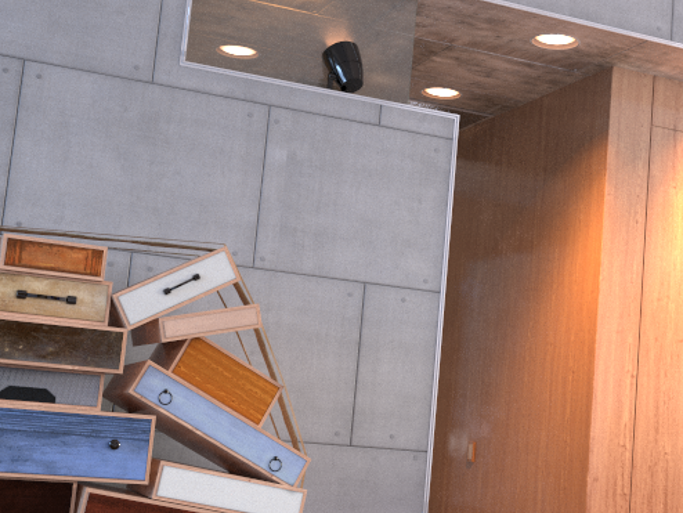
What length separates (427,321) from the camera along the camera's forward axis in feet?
17.6

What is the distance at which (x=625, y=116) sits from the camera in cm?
641

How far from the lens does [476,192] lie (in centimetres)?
779

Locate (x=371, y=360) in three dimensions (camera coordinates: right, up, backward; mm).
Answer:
(130, -444, -5257)

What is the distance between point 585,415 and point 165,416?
8.92 ft

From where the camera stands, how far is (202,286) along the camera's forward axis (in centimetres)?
423

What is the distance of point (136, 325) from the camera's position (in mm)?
4141

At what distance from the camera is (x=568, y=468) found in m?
6.30

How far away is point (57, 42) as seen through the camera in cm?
492

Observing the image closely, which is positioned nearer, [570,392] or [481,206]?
[570,392]

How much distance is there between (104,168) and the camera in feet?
16.2

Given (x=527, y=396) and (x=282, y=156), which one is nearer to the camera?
(x=282, y=156)

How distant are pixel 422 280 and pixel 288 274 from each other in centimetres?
62

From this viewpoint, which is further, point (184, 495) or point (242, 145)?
point (242, 145)

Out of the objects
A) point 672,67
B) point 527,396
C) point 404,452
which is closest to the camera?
point 404,452

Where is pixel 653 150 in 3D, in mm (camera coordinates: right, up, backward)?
(1667, 570, -6452)

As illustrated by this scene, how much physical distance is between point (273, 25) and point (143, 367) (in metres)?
1.84

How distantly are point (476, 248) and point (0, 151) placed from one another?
3.61m

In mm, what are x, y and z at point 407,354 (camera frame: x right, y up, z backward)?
(287, -426, -5315)

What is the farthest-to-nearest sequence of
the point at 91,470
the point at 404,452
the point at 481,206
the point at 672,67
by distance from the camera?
the point at 481,206
the point at 672,67
the point at 404,452
the point at 91,470

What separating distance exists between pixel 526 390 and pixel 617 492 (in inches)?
34.7

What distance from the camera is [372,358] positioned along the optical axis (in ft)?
17.3

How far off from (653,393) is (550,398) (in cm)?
56
